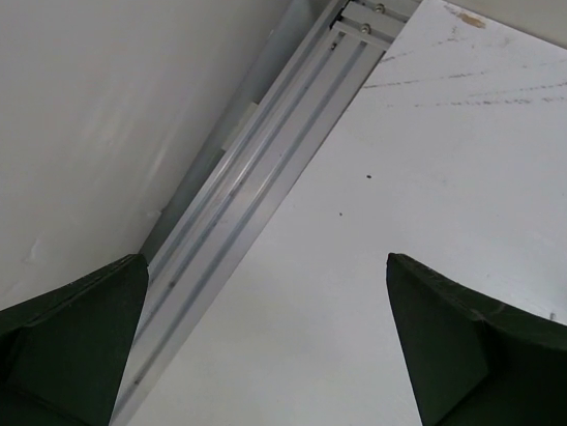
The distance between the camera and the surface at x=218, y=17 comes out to 43.7 centimetres.
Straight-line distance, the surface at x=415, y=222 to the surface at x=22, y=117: 34.5 centimetres.
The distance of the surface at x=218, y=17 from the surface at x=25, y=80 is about 22.6 centimetres.
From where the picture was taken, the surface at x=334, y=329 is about 38.8 centimetres away.
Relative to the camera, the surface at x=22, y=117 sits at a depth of 29.2 centimetres.
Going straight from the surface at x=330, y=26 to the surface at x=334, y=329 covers 35.1 centimetres.
